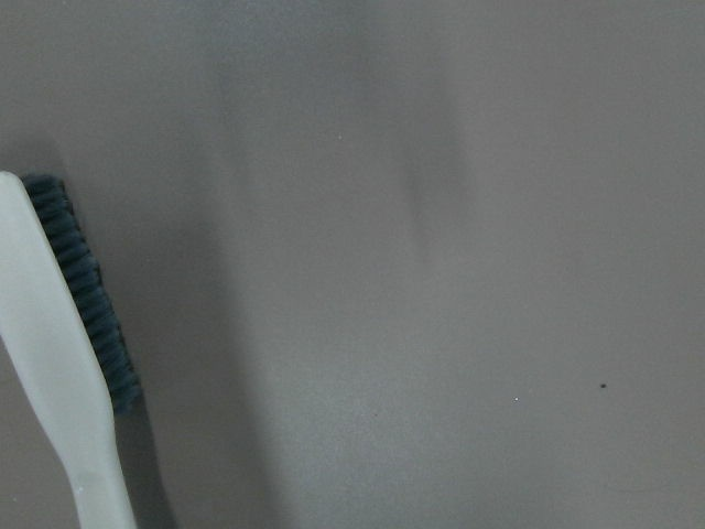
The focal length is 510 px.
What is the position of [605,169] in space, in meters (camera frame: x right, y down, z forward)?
(0.155, -0.058, 0.314)

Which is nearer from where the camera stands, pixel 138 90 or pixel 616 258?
pixel 138 90

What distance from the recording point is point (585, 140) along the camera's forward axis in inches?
12.29

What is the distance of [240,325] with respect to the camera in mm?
311

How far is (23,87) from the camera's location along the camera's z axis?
0.959 ft

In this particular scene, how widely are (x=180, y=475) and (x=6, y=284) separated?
0.15 metres

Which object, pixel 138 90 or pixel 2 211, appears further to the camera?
pixel 138 90

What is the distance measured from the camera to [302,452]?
1.050 feet

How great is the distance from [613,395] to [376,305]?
0.540 feet

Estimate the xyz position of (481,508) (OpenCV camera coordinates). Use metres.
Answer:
(0.083, 0.159, 0.330)

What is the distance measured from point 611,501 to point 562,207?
197 millimetres

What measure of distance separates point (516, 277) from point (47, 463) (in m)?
0.31

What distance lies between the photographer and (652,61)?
310 millimetres

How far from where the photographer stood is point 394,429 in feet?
1.05

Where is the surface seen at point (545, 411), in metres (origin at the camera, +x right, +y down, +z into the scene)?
(0.123, 0.095, 0.326)

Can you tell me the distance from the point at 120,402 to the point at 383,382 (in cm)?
15.6

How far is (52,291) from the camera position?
10.04 inches

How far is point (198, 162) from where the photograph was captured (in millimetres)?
301

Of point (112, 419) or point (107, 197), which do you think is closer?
point (112, 419)

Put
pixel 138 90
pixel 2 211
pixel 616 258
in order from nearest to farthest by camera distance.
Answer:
pixel 2 211 → pixel 138 90 → pixel 616 258

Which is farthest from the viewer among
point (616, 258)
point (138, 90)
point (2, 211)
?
point (616, 258)

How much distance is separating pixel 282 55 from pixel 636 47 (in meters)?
0.21

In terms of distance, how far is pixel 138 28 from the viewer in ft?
0.96
